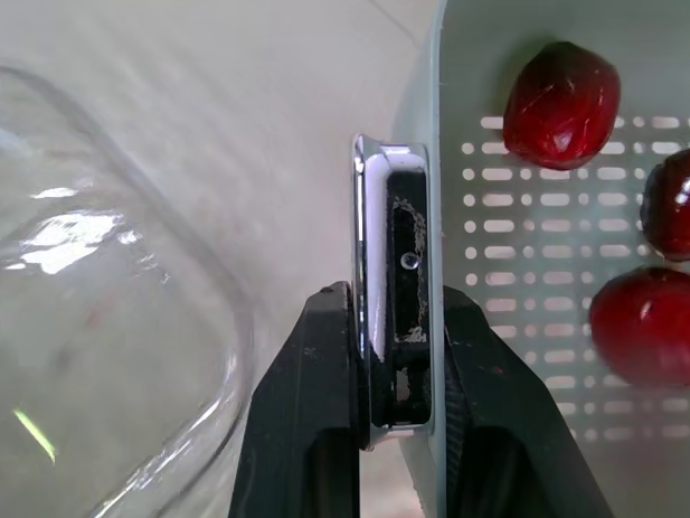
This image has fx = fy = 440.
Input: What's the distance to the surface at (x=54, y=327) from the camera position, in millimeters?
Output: Around 185 millimeters.
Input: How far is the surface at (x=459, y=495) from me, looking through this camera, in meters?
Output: I'd estimate 0.060 meters.
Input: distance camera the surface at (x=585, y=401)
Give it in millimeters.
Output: About 132 millimeters from the camera.
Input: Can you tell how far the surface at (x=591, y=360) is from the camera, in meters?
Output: It's 0.132 meters away.
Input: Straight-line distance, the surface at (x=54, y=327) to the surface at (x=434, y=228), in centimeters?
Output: They're about 18.3 centimeters apart.
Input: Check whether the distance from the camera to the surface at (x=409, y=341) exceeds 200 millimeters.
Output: no
